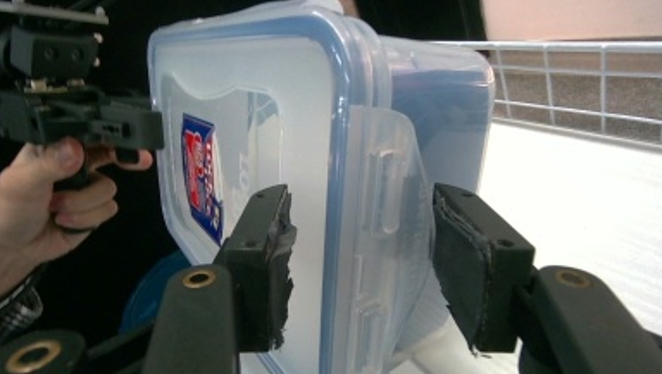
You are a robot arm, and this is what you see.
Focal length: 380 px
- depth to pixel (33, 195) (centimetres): 25.7
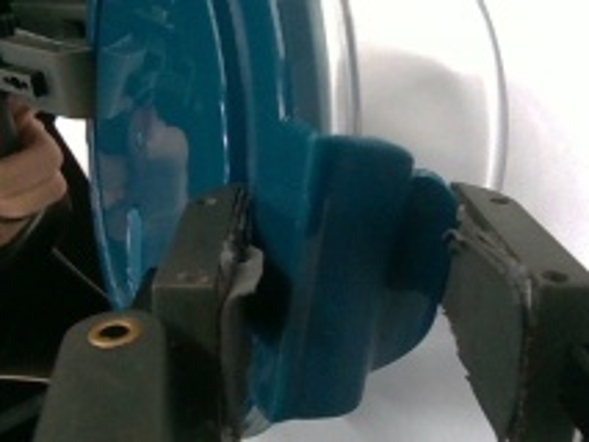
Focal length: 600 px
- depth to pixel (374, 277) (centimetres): 8.9
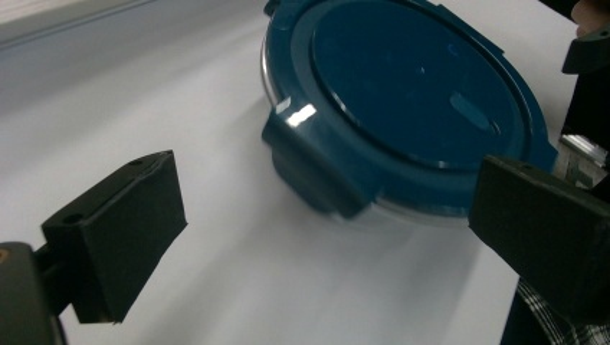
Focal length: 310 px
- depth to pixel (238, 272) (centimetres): 14.7
